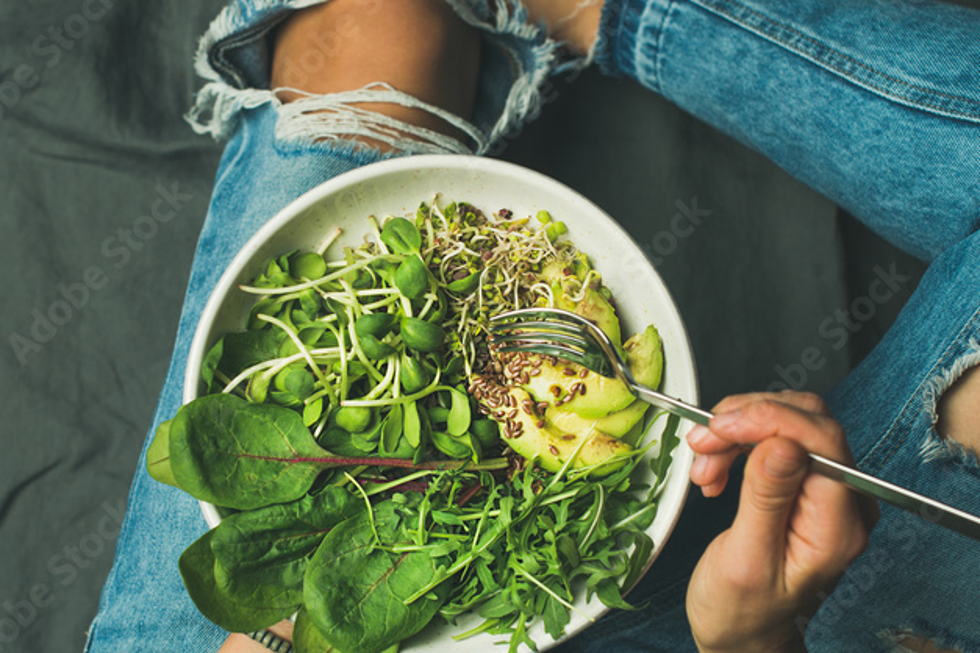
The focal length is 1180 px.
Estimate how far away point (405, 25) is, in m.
0.54
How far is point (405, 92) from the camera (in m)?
0.53
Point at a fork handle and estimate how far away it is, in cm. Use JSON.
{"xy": [902, 497], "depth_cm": 31.9}
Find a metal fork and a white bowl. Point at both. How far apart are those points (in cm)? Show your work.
Metal fork: pixel (610, 364), depth ≈ 39.3 cm
White bowl: pixel (488, 197), depth ≈ 43.0 cm
Offset across the image ≈ 7.2 cm
Depth offset = 43.0 - 39.3 = 3.7 cm
Distance = √(offset across the image² + depth offset²) = √(7.2² + 3.7²) = 8.1 cm
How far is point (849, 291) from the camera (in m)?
0.62
